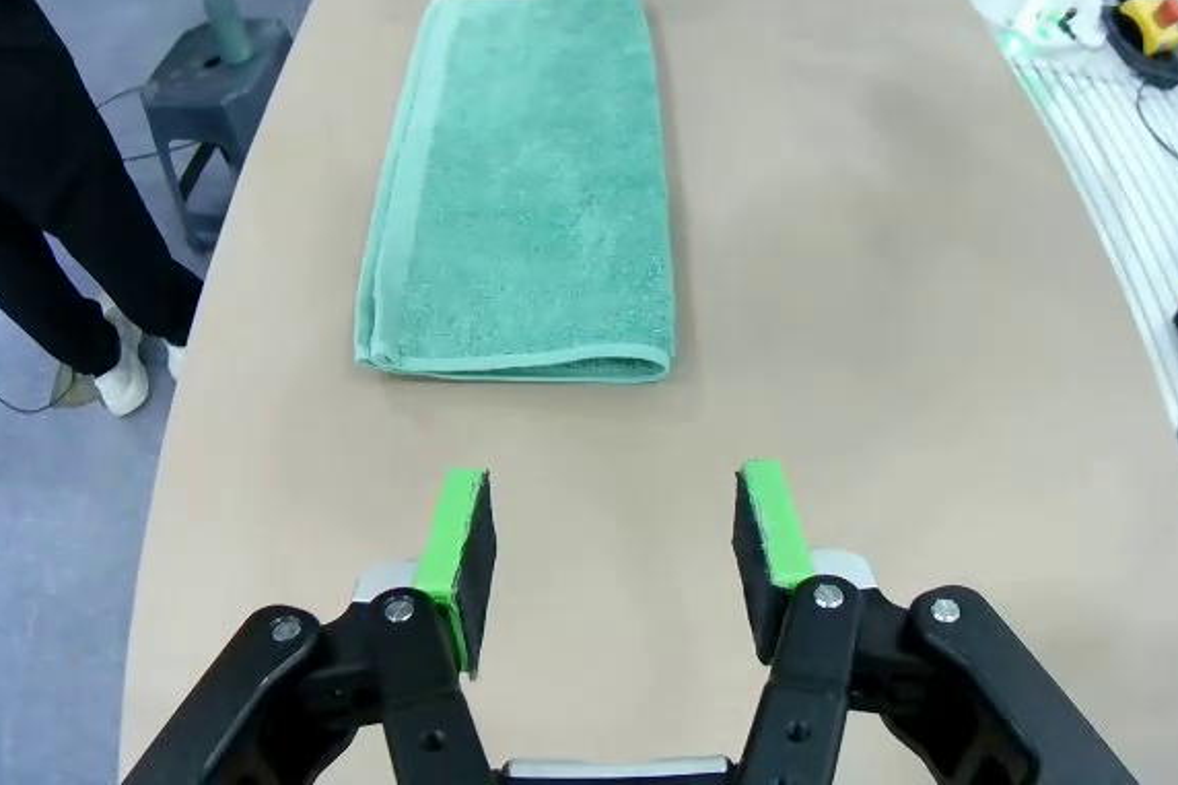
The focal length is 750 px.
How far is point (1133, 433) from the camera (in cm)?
37.2
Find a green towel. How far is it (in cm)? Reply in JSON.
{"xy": [517, 254], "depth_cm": 41.5}
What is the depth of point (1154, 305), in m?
0.60
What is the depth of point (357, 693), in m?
0.09
